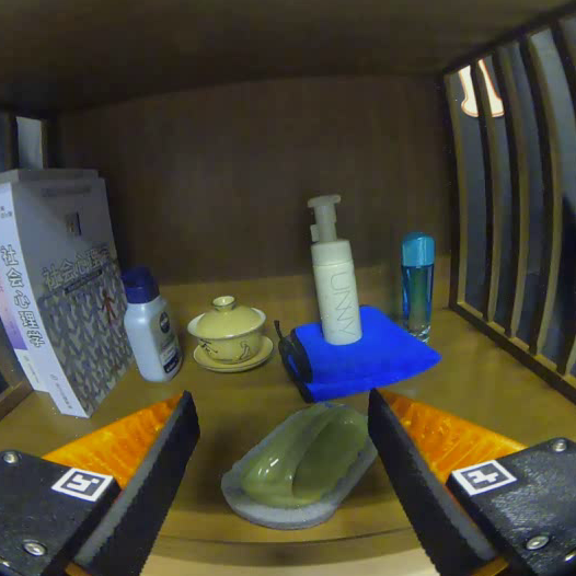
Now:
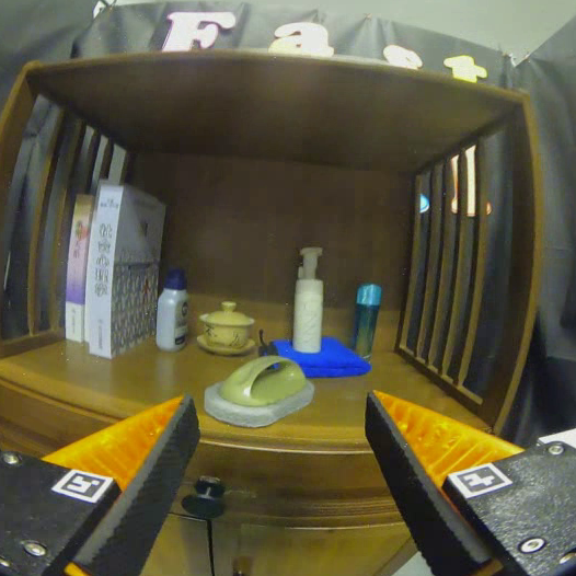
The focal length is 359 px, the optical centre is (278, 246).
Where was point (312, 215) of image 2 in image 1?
[313, 148]
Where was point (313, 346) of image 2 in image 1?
[352, 334]
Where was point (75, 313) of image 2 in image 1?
[28, 361]
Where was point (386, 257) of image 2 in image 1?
[425, 189]
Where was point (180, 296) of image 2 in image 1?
[152, 309]
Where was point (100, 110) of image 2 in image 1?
out of view
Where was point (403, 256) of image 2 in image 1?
[446, 184]
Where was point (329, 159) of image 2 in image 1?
[318, 66]
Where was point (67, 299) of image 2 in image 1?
[12, 345]
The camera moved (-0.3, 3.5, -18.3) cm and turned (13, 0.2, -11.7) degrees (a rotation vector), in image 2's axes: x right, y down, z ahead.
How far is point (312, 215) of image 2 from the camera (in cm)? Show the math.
Same point in image 1: (313, 148)
Lens distortion: too large to triangulate
Depth by eye ≈ 61.9 cm
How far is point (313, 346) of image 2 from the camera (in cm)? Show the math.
Same point in image 1: (352, 334)
Lens distortion: too large to triangulate
Depth by eye ≈ 51.6 cm
